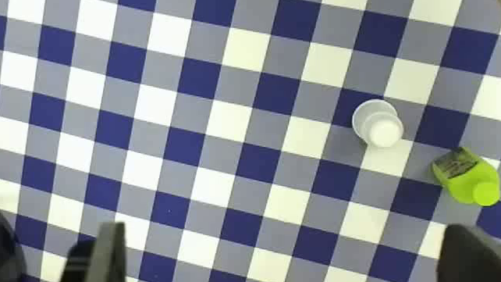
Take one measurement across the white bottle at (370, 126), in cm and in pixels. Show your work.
True span ≈ 4.2 cm
Edge pixels: (357, 134), (396, 114)
Span in the image = √((396 − 357)² + (134 − 114)²) = 44 px
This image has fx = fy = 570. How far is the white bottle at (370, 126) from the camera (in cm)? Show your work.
Depth = focal length × true span ÷ span in the image = 570 × 4.2 ÷ 44 = 54.4 cm
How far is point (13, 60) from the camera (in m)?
0.695
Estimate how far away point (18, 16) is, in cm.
67.9
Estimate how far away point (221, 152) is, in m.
0.666
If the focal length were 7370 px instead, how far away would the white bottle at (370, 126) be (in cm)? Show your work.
Depth = focal length × true span ÷ span in the image = 7370 × 4.2 ÷ 44 = 703.5 cm
